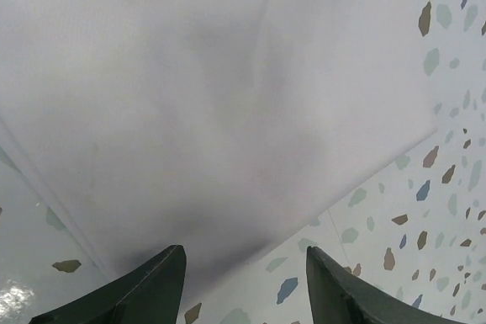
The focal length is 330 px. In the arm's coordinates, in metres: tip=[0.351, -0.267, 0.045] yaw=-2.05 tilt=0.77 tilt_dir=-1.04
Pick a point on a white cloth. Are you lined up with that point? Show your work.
White cloth: pixel (203, 121)
Where the gripper would land if it went straight down: (220, 233)
Error right in the picture ≈ -0.007 m
Error up in the picture ≈ 0.057 m
Picture right, in the arm's axes = (cos(yaw), sin(yaw)) = (cos(-2.05), sin(-2.05)) = (-0.461, -0.887)
Picture up, in the arm's axes = (-sin(yaw), cos(yaw)) = (0.887, -0.461)
Move = error right · picture right + error up · picture up = -0.007 · (-0.461, -0.887) + 0.057 · (0.887, -0.461) = (0.054, -0.020) m
Target = tip + move = (0.351, -0.267) + (0.054, -0.020) = (0.405, -0.287) m
Length of the move = √(0.054² + (-0.020)²) = 0.058 m
Lined up (within 0.02 m)? 0.058 ≥ 0.02, so no
